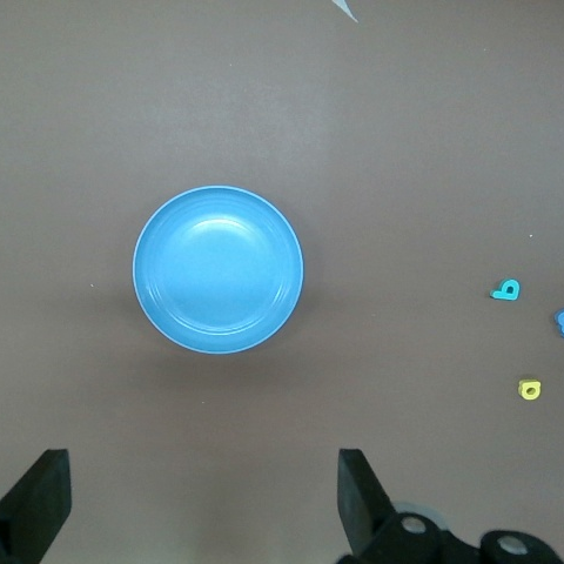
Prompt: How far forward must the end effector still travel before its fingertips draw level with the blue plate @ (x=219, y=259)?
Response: 388 mm

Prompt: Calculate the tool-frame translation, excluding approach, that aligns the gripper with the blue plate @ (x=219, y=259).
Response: 8 mm to the left, 62 mm up

